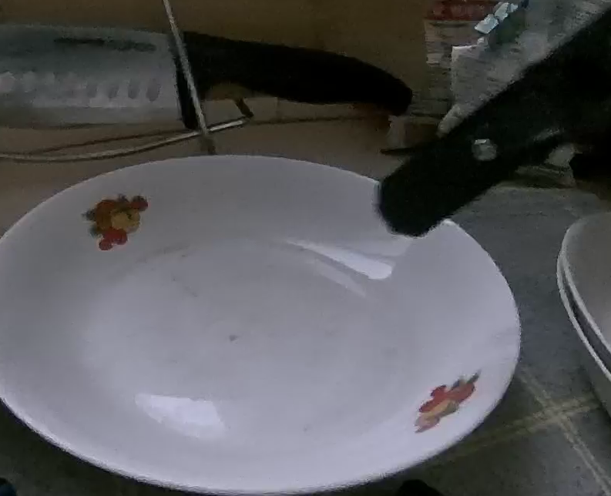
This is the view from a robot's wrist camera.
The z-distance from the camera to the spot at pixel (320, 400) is 7 inches.
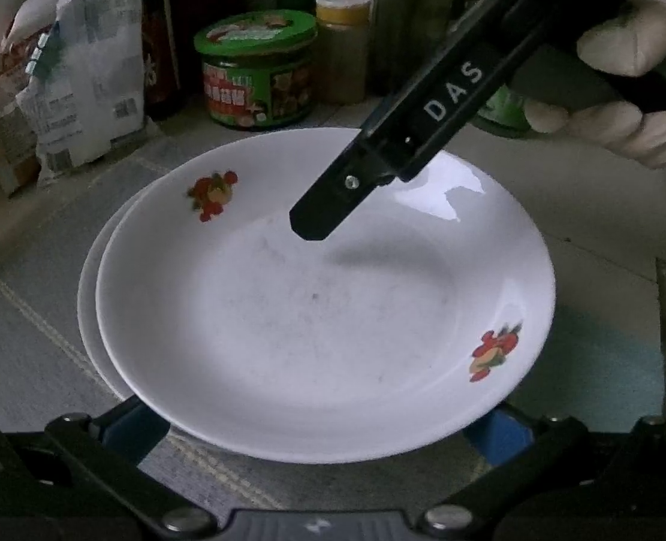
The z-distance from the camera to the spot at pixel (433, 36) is 15 inches.
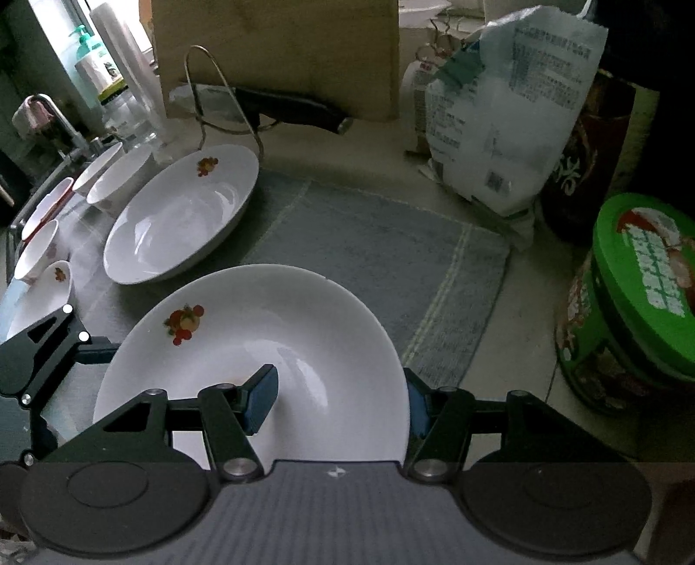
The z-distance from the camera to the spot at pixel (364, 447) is 5 inches.
